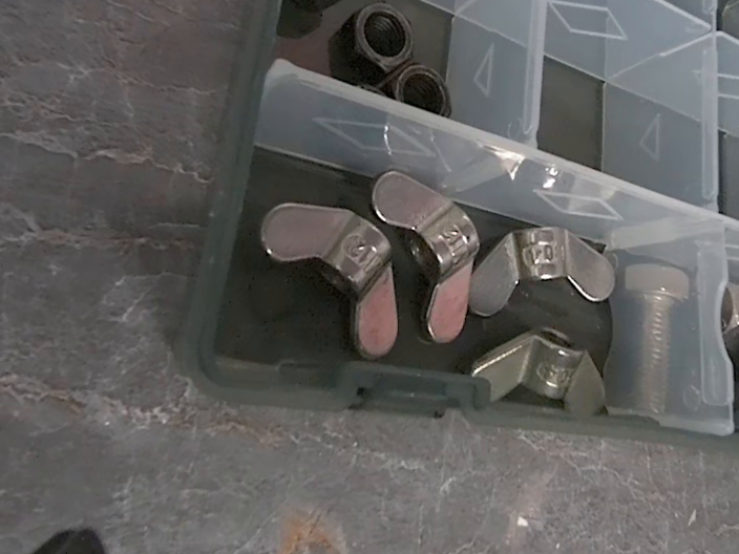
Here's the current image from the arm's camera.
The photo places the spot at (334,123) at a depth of 7.1 in.
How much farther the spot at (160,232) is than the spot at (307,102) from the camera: 1.3 in.
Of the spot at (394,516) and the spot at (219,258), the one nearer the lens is the spot at (219,258).
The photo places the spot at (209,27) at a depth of 8.3 in.
